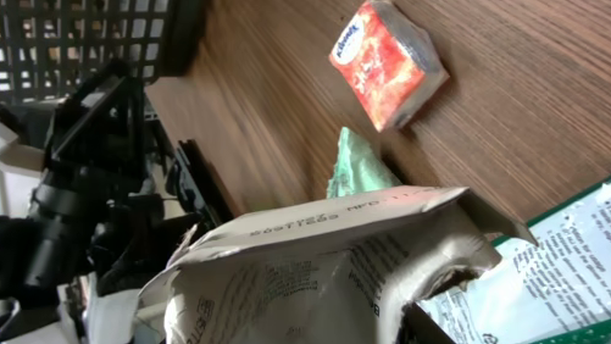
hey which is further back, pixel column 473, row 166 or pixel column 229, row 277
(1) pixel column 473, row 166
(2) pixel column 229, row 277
1
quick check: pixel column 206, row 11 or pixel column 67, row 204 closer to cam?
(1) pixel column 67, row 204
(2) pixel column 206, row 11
1
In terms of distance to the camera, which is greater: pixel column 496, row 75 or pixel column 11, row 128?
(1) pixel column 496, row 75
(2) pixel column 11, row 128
2
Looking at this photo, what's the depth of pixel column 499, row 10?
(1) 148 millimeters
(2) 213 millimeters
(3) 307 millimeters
2
